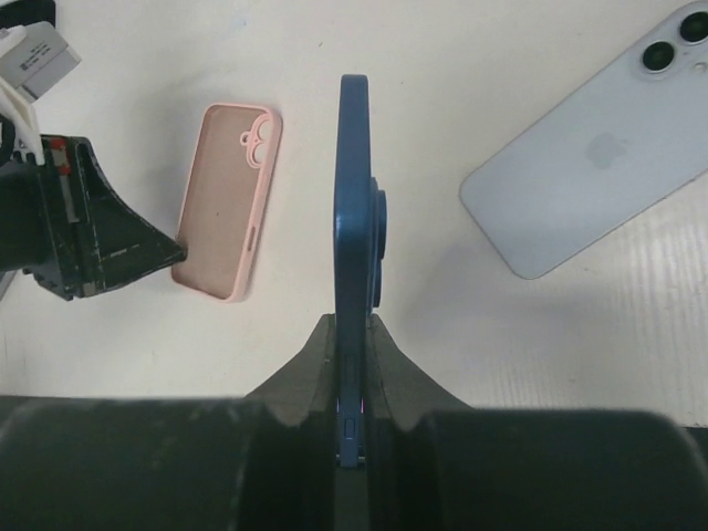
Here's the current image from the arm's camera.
sensor-to-point (514,378) distance:
9.6 in.
camera range to point (102,221):
11.0 in.
point (86,186) observed depth:
10.4 in.
point (438,154) camera range:
10.4 in.
